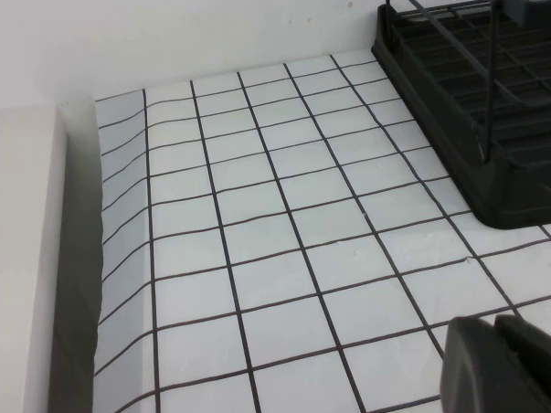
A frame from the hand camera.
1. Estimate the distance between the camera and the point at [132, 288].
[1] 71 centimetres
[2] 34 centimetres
[2] 34 centimetres
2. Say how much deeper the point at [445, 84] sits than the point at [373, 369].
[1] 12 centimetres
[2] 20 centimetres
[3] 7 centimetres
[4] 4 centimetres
[2] 20 centimetres
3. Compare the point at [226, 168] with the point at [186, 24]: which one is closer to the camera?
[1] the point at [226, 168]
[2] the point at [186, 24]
[1] the point at [226, 168]
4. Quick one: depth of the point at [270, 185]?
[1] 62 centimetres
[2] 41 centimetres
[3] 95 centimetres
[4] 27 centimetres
[2] 41 centimetres
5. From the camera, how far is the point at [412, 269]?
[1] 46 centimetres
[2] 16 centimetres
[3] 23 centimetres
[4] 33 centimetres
[4] 33 centimetres
